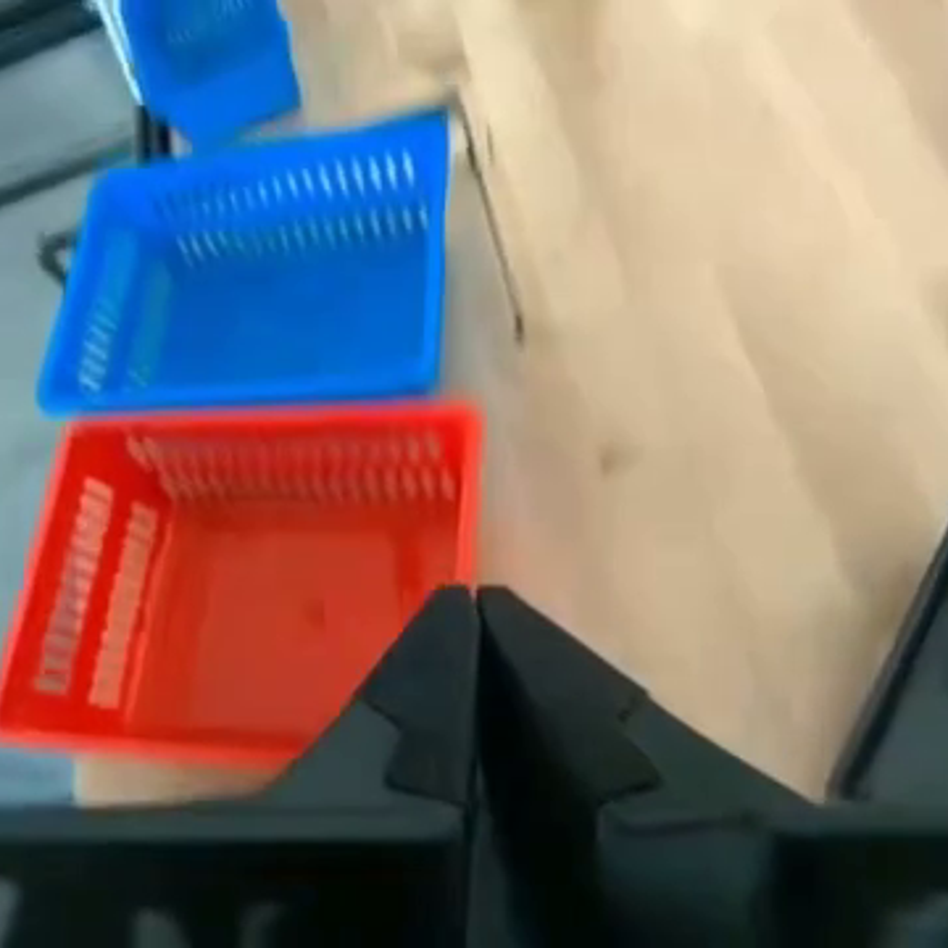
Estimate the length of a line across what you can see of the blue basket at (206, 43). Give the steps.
Actual size ≈ 11.7 cm
Edges: (136, 78), (289, 51)
Apparent size = √((289 - 136)² + (78 - 51)²) = 155 px
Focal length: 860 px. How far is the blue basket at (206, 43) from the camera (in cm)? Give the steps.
Distance = focal length × actual size / apparent size = 860 × 11.7 / 155 = 64.9 cm
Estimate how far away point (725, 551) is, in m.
0.425
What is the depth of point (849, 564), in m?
0.406
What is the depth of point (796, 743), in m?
0.383
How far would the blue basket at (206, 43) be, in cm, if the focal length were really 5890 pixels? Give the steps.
Distance = focal length × actual size / apparent size = 5890 × 11.7 / 155 = 444.6 cm
